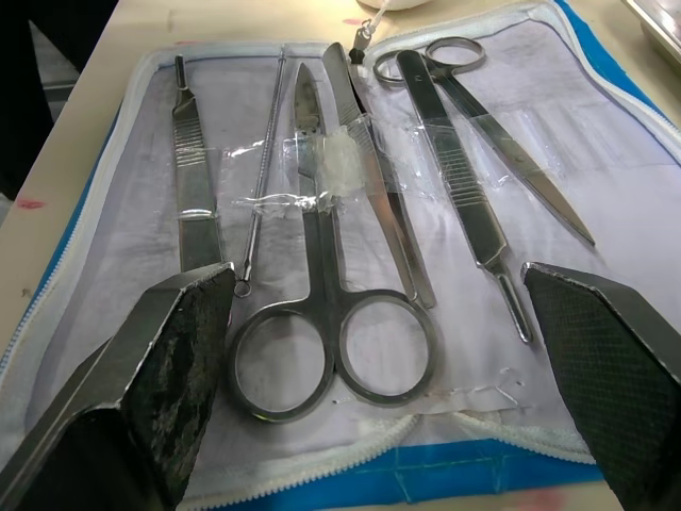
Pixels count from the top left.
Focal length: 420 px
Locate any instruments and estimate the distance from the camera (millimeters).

[329, 267], 105 mm

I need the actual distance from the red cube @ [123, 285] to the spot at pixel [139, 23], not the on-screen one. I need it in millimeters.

I can't spot any red cube.

